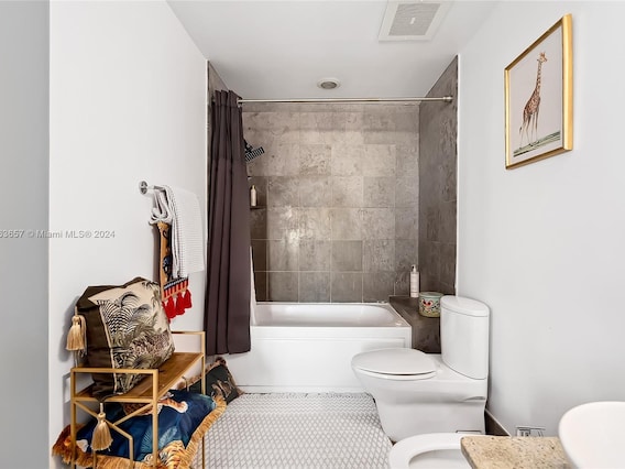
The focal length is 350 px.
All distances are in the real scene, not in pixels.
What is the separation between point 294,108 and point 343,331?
2.06 meters

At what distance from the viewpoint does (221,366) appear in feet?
8.18

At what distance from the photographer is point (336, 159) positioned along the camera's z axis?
329 cm

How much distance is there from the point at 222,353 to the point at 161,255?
3.35 ft

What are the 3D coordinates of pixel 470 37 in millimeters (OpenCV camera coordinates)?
(962, -1193, 2119)

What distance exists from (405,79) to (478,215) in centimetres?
132

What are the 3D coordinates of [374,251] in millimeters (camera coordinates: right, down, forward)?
(587, 160, 3302)

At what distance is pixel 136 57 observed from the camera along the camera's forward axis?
160 cm

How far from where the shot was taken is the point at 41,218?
1.14 metres

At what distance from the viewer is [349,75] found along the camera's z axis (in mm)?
2663

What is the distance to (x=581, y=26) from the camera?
119 centimetres

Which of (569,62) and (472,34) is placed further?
(472,34)

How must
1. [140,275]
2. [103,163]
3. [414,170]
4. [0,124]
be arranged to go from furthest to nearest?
[414,170] > [140,275] > [103,163] > [0,124]

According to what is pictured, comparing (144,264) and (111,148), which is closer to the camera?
(111,148)

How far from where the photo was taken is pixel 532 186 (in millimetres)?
1497

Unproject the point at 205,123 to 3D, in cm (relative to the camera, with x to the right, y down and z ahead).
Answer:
(-74, -77, 250)

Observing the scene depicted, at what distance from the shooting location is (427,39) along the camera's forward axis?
2.11 m

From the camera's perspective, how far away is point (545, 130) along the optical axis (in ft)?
4.49

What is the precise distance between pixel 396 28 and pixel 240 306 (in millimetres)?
2000

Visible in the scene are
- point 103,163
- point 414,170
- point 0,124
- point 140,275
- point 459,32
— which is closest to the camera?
point 0,124

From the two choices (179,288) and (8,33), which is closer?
(8,33)

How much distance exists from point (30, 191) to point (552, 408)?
2033 mm

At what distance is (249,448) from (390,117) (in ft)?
9.27
